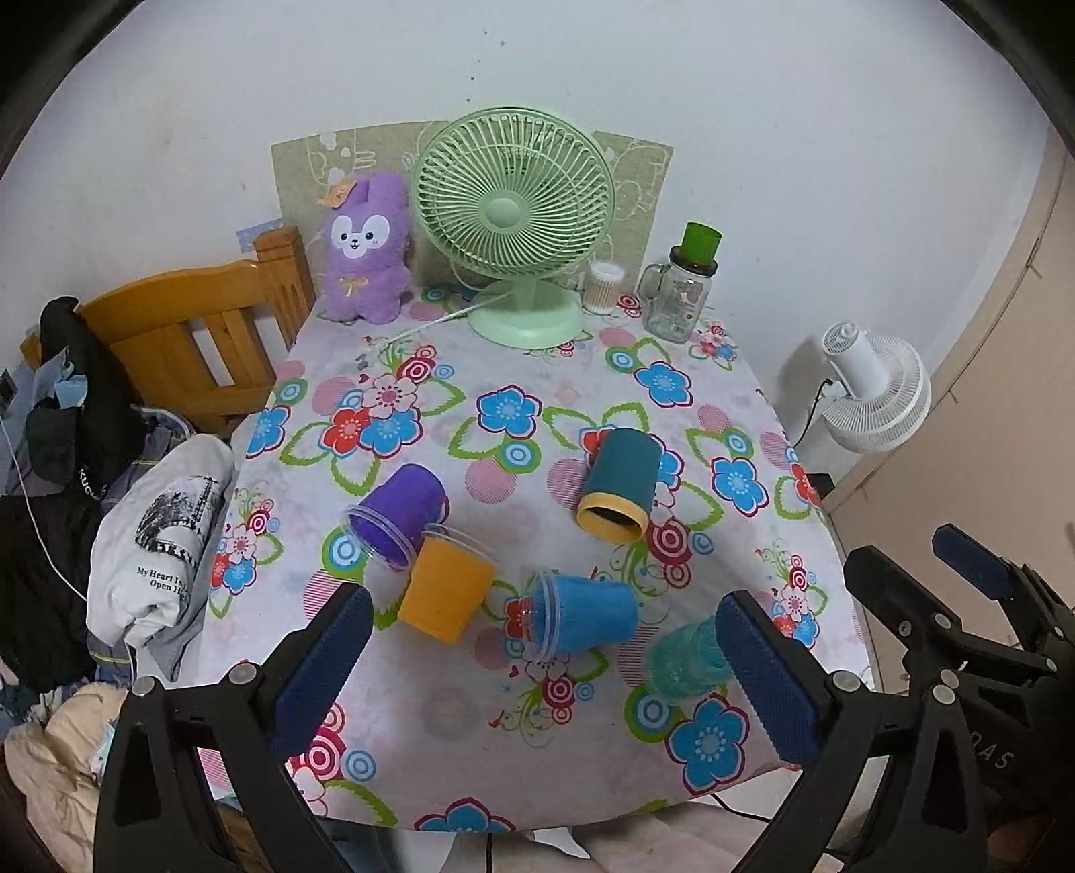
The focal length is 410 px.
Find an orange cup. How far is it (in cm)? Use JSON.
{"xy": [453, 571], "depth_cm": 30.6}
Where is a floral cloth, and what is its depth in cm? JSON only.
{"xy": [476, 734], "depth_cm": 28.2}
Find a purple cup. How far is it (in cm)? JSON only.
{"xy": [390, 522], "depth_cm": 30.9}
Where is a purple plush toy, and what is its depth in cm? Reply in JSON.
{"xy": [367, 277], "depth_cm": 50.1}
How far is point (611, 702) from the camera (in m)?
0.31
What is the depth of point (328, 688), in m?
0.08
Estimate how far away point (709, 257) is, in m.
0.49
